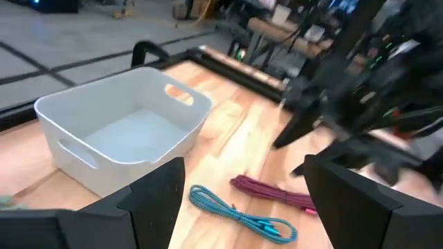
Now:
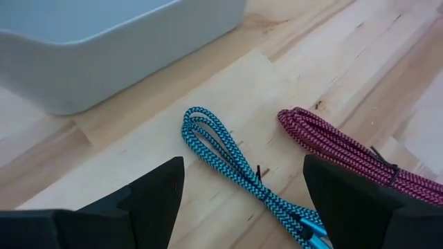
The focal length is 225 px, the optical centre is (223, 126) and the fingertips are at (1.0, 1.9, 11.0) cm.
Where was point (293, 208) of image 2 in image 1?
[255, 217]
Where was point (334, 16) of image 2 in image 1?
[236, 132]
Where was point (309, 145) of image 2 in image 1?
[250, 190]
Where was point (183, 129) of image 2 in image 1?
[190, 196]
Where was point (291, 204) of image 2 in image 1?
[253, 215]
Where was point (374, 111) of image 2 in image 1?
[269, 170]
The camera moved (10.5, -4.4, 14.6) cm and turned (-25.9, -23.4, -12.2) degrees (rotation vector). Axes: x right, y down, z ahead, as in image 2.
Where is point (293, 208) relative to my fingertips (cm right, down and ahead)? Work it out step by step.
Same point in image 1: (255, 217)
Lens distortion: small
With the camera's turn undone = (255, 217) rotated by (25.9, 23.4, 12.2) degrees = (343, 130)
Parallax in y = 130 - 208 = -78 px
Pixels from centre = 130 - 126 = 4 px
Depth = (focal length * move down - pixels from centre * move ahead) / parallax = (225 * (-4.4) - 4 * 14.6) / (-78) = (-990 - 58.4) / (-78) = -1048.4 / (-78) = 13.4 cm
Right of the camera = (x - centre x) * depth / focal length = (293 - 223) * 13.4 / 225 = 4.2 cm
Down from the camera = (y - centre y) * depth / focal length = (208 - 126) * 13.4 / 225 = 4.9 cm
Offset = (right, down, depth) - fingertips = (4.2, 4.9, 13.4) - (1.0, 1.9, 11.0) = (3.2, 3.0, 2.4) cm
Is that point where the fingertips would close? no
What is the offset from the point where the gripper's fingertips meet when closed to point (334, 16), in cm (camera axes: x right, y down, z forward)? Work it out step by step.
Same point in image 1: (236, 132)
Lens distortion: small, but the point shifts too little to triangulate reliably
Depth ≈ 23.0 cm
Right of the camera ≈ 11.5 cm
Down from the camera ≈ -11.4 cm
Offset = (right, down, depth) - fingertips = (11.5, -11.4, 23.0) - (1.0, 1.9, 11.0) = (10.5, -13.3, 12.0) cm
Is that point where the fingertips would close? no
